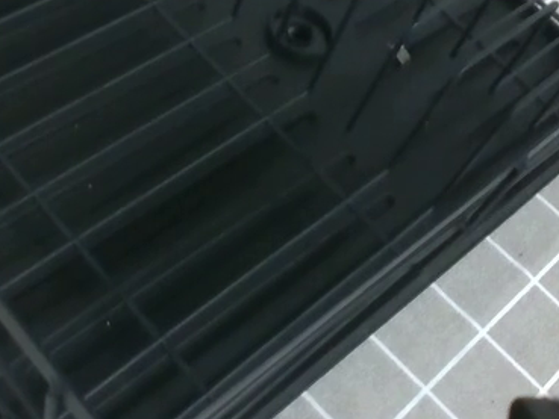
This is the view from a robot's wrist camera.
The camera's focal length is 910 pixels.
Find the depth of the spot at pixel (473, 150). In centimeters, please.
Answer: It's about 53.2 centimeters away.
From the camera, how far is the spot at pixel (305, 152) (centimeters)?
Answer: About 49.7 centimeters.
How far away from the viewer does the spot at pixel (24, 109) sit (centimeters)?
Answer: Depth: 46.4 centimeters.
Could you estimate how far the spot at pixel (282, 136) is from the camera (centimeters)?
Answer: 49.8 centimeters, roughly.
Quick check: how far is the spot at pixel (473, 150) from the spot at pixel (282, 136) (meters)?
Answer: roughly 0.114 meters
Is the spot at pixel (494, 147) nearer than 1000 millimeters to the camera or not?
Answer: Yes.
